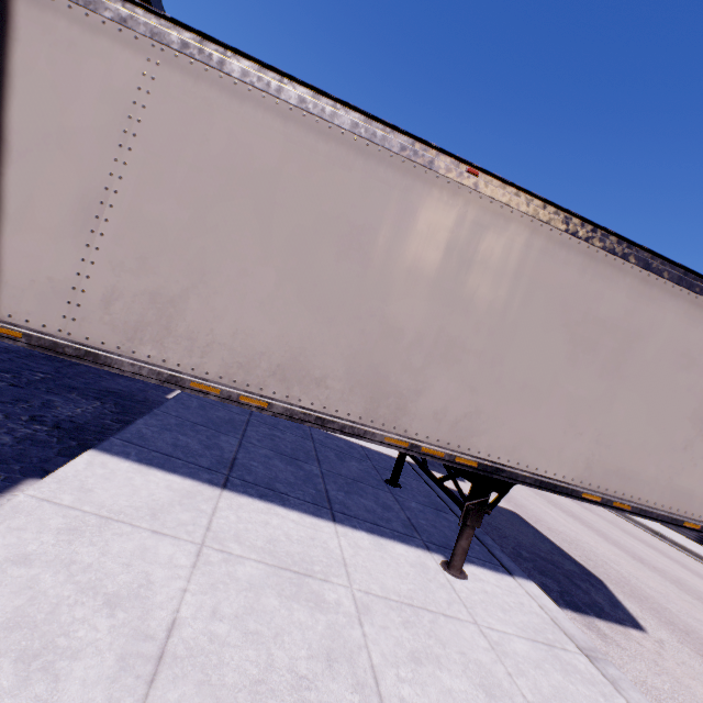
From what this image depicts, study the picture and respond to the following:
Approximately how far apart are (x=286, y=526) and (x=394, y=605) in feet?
3.83

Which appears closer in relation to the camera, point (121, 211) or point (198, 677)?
point (198, 677)

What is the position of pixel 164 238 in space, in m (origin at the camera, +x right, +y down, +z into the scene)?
(-1.56, -0.94, 2.92)

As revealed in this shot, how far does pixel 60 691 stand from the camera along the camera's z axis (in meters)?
1.45

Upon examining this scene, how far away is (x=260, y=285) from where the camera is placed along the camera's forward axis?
3096 millimetres

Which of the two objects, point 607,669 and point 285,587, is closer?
point 285,587

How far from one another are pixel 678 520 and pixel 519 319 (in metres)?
3.22

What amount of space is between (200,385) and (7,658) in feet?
6.07

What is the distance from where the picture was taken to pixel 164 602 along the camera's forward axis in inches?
80.3

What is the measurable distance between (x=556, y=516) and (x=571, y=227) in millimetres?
10569

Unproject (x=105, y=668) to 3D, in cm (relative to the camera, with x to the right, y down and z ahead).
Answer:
(-111, 144, 159)

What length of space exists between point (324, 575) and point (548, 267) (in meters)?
3.61

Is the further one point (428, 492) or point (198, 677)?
point (428, 492)

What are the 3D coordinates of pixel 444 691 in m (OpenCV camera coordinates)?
(0.60, 2.20, 2.27)

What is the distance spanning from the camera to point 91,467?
117 inches

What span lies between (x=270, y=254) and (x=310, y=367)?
3.49 feet

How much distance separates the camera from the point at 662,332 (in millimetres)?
3967

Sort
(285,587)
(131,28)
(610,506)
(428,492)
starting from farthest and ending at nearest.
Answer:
(428,492), (610,506), (131,28), (285,587)

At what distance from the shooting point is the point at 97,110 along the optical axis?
9.08 feet

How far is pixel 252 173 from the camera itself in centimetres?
302

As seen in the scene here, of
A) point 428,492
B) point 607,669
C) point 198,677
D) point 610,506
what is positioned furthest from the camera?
point 428,492

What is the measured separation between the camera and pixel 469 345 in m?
3.52

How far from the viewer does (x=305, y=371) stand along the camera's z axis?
3225 millimetres
